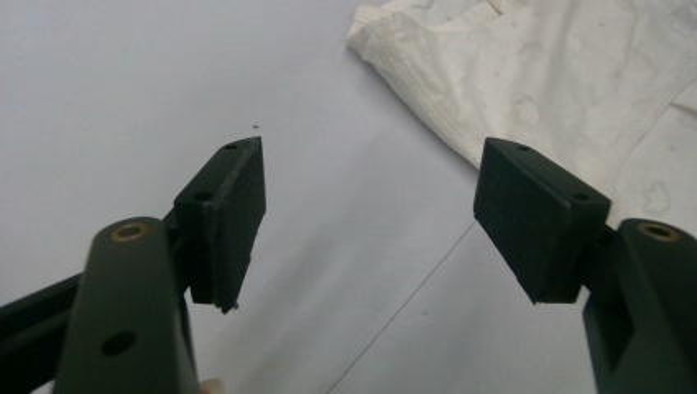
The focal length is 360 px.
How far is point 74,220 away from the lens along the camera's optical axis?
152 millimetres

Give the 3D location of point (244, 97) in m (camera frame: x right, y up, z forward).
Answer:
(-0.052, 0.050, 0.179)

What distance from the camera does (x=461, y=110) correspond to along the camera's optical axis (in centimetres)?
16.8

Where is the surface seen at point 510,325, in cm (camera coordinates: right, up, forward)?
(6.6, -5.3, 14.6)

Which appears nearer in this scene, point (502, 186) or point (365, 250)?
point (502, 186)

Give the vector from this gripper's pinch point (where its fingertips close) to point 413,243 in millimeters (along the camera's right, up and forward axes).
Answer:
(24, -25, 48)

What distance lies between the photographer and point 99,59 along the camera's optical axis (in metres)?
0.18

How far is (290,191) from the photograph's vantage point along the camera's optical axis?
0.532 ft

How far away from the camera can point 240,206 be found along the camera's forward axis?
0.289ft

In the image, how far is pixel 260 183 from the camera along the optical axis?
108mm

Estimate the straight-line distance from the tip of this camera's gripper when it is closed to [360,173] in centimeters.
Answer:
6.0

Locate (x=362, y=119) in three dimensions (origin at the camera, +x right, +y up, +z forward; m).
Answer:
(0.007, 0.039, 0.178)

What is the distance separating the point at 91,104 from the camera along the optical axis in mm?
174

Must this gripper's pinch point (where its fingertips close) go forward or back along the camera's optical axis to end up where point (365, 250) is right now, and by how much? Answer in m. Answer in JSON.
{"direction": "forward", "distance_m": 0.046}

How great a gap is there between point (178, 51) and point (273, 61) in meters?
0.05

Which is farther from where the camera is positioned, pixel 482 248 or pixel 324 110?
pixel 324 110

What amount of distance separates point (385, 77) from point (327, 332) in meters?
0.12

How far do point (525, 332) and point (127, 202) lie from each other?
178 mm

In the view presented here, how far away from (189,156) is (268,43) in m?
0.08

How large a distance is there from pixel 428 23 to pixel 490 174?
0.13 metres

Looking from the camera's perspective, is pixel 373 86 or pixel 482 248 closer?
pixel 482 248

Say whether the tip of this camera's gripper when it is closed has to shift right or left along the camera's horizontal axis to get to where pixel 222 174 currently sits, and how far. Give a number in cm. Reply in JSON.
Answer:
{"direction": "left", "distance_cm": 3.5}

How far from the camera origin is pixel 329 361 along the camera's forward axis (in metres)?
0.14

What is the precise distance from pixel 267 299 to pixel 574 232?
111mm

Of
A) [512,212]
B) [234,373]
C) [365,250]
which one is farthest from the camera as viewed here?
[365,250]

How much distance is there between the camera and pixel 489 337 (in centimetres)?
14.4

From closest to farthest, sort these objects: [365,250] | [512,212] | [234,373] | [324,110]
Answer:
[512,212] → [234,373] → [365,250] → [324,110]
